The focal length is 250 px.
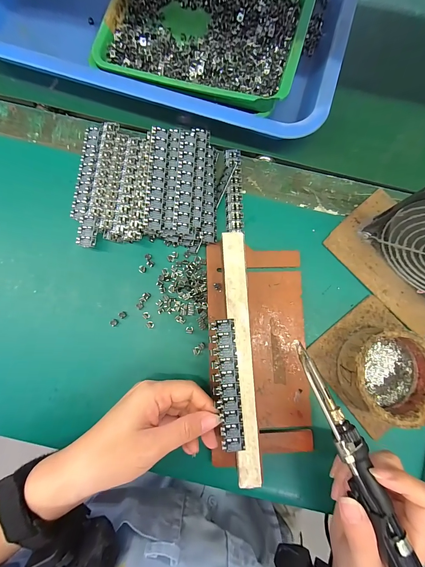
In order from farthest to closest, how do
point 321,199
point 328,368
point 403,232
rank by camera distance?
point 321,199 → point 328,368 → point 403,232

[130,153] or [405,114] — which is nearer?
[130,153]

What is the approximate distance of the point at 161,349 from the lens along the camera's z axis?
0.846 feet

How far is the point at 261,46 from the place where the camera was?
0.280 m

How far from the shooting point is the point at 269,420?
247 mm

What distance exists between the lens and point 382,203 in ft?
0.953

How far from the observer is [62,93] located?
1.016 ft

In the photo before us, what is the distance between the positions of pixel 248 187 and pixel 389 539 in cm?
31.9

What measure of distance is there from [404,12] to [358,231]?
12.97 inches

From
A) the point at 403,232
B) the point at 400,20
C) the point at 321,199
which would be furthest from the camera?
the point at 400,20

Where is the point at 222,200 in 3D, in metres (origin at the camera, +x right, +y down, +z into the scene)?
(0.011, -0.093, 0.285)

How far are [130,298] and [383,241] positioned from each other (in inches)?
10.53

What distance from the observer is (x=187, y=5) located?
299 millimetres

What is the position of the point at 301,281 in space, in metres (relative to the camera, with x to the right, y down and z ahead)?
(0.095, -0.003, 0.272)

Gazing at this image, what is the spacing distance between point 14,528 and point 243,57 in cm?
46.8

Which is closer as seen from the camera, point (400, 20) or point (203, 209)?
point (203, 209)

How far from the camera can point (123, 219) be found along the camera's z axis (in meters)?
0.258

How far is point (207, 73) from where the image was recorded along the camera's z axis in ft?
0.912

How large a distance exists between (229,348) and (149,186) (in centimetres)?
17.0

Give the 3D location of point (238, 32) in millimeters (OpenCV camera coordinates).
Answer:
(29, -283, 285)

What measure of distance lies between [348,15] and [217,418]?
0.458 m

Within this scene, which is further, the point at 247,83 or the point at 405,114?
the point at 405,114

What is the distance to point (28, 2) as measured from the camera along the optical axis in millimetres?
329
